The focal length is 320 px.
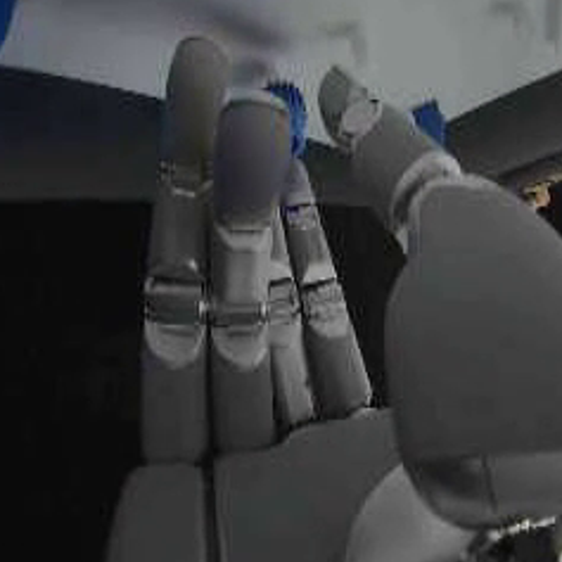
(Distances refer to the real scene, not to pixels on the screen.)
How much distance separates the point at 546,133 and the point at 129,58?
46.0 cm

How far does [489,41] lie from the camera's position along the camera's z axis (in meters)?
0.12

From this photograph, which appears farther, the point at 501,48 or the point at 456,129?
the point at 456,129

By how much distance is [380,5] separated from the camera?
0.10 meters

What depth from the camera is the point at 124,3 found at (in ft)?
0.27

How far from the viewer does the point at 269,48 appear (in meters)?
0.12

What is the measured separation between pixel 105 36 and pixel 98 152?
0.10 meters

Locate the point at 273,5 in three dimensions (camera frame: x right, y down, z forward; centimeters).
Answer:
(-0.7, -7.4, 9.5)

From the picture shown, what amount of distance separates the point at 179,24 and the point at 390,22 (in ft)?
0.27

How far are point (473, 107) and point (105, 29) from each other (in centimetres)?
23.4

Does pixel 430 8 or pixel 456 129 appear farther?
pixel 456 129

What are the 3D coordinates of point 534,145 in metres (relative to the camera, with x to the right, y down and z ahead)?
(0.373, -0.159, 0.356)

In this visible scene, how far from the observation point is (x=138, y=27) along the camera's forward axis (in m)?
0.09

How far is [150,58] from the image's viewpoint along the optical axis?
0.11m

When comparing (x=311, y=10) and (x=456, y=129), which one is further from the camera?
(x=456, y=129)

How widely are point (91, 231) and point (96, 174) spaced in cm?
34.6

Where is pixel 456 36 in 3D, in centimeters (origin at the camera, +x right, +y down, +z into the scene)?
(7.8, -9.2, 11.5)

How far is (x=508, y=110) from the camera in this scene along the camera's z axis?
220mm

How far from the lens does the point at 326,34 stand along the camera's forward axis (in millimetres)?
112

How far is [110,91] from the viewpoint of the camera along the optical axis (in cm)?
12.8
